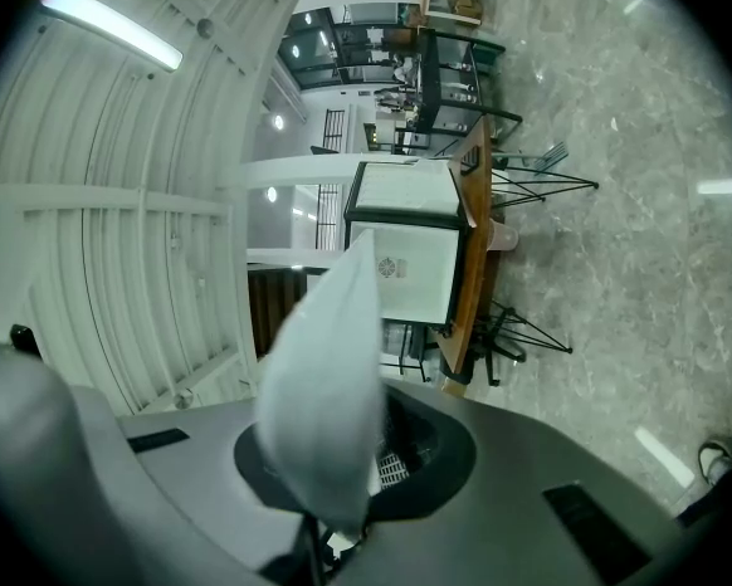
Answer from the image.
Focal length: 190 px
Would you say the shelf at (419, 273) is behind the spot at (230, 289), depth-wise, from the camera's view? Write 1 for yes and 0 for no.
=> 0
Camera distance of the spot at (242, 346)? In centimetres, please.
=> Its depth is about 196.1 cm.
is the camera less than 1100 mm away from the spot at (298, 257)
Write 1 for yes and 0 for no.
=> 0
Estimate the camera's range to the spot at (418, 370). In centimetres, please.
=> About 272.3 cm.
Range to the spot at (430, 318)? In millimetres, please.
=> Roughly 768 mm from the viewpoint.
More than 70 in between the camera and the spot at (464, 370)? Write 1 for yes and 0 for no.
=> 0
